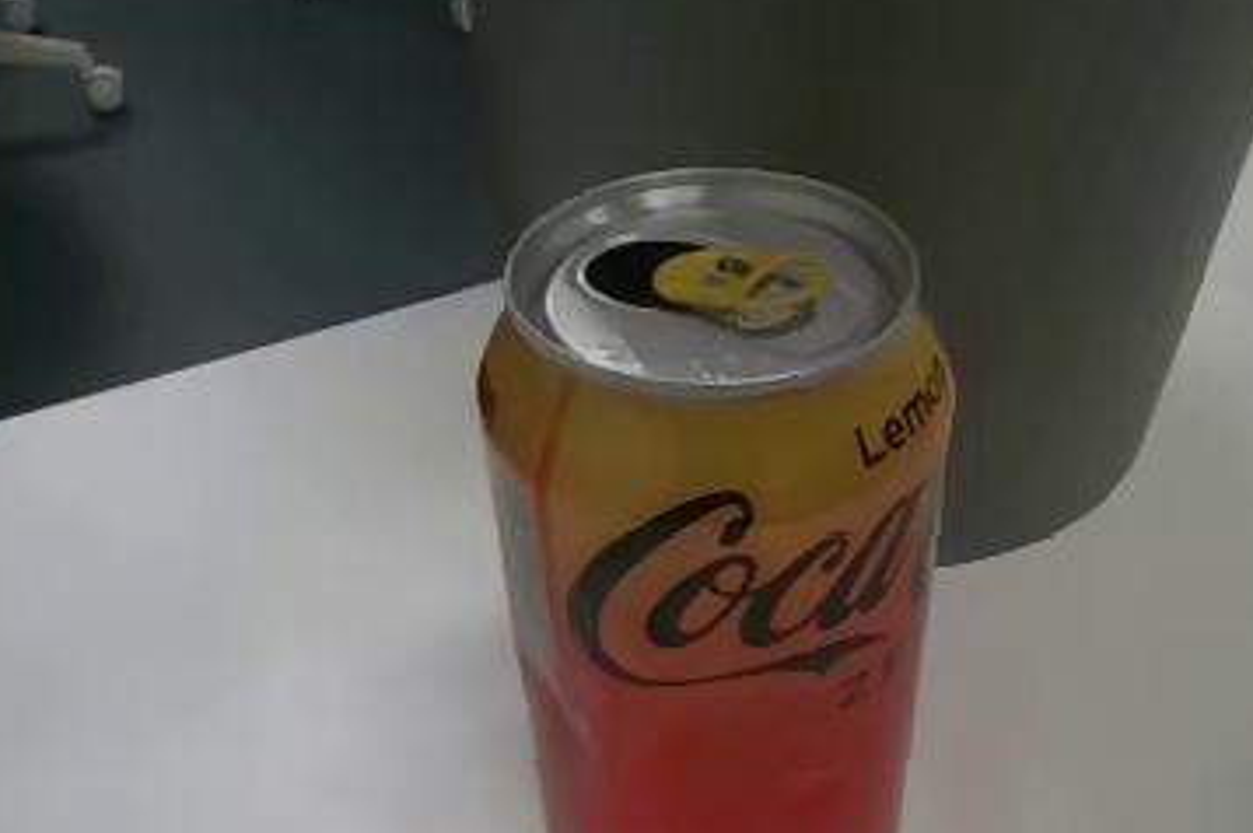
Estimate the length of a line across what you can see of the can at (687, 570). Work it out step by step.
Actual size ≈ 6.2 cm
Edges: (509, 597), (939, 534)
Size in pixels = sqrt((939 - 509)^2 + (597 - 534)^2) = 435 px
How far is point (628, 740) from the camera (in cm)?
19.7
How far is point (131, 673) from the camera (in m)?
0.30
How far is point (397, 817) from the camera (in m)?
0.27
